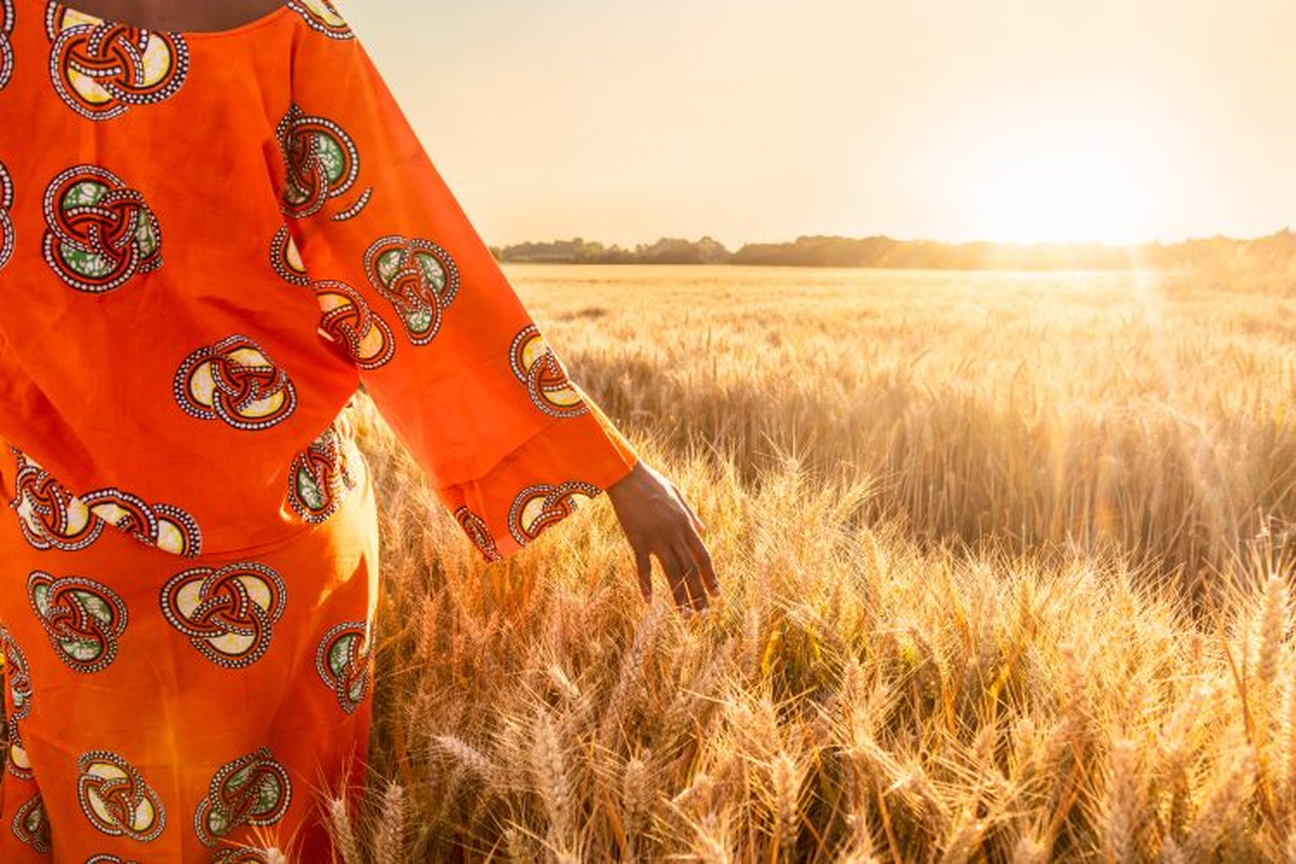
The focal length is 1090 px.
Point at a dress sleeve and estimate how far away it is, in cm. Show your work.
Location: (429, 308)
Edges: (294, 44), (548, 526)
Size in the image = √((548 − 294)² + (526 − 44)²) = 545 px
Physical size ≈ 54.0 cm
Depth = focal length × physical size ÷ size in the image = 1090 × 54.0 ÷ 545 = 108.0 cm
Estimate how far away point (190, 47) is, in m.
0.954
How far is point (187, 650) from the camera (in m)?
1.049
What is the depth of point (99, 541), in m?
1.026
